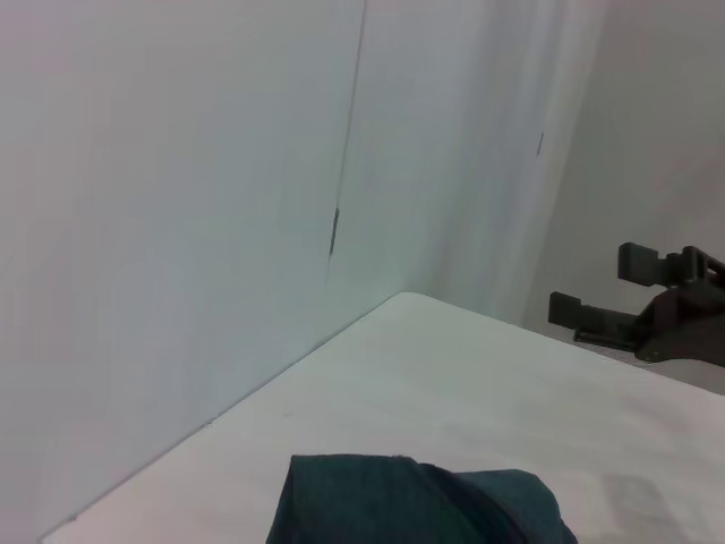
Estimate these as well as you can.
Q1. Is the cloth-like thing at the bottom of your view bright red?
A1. No, it's dark green.

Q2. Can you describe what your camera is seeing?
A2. I see a plain white surface with pale walls or panels behind it, a dark green cloth-like item at the bottom edge, and black gripper jaws at the right.

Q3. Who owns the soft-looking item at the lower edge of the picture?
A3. I can't tell who owns it from the photo.

Q4. Is the distance from the camera to the spot at pixel [694, 481] greater than the distance to the spot at pixel [414, 341]? Yes or no?
A4. no

Q5. Tell me how far into the scene the pale wall at [170, 228] sits, measured from the camera. Use metres.
A5. approximately 0.424 m

